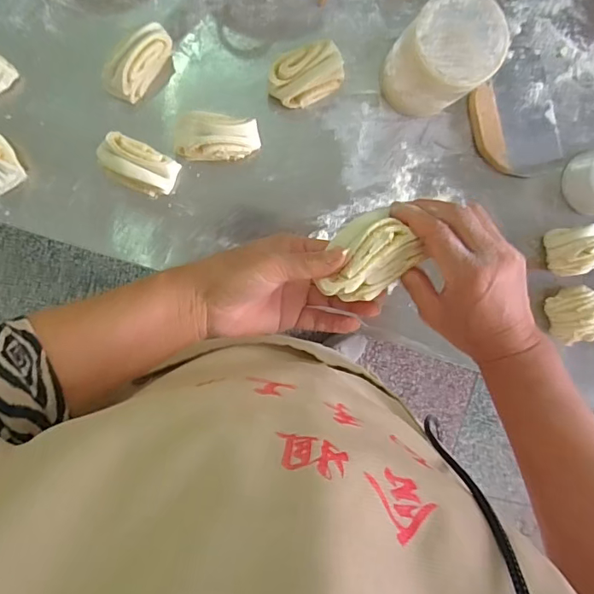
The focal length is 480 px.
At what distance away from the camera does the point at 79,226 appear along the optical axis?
1.829 ft

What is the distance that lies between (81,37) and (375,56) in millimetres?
351

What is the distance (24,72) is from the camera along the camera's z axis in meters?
0.54

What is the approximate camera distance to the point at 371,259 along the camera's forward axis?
37.0cm

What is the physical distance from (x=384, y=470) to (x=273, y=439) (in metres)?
0.06

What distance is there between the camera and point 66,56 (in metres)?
0.54

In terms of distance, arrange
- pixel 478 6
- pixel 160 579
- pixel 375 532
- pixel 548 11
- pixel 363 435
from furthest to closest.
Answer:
pixel 548 11, pixel 478 6, pixel 363 435, pixel 375 532, pixel 160 579

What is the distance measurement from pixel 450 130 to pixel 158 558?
23.01 inches

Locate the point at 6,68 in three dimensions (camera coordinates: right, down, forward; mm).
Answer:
(-329, -258, 520)

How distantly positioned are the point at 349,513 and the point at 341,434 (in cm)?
5.8

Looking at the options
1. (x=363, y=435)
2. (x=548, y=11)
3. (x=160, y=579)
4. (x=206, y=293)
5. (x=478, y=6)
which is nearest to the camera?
(x=160, y=579)

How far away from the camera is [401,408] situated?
42.5 centimetres

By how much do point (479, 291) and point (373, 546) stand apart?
225mm

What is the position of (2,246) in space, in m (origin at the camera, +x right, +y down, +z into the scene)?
(-0.795, -0.138, 1.265)

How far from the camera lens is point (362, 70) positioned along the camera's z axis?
583mm

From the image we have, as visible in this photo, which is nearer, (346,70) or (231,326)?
(231,326)

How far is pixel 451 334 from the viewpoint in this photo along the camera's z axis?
15.59 inches

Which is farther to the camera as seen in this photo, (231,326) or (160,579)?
(231,326)

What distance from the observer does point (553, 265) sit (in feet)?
2.01

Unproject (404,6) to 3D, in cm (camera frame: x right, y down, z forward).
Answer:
(13.2, -36.0, 58.3)

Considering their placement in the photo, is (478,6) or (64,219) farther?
(64,219)

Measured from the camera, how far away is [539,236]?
2.084ft
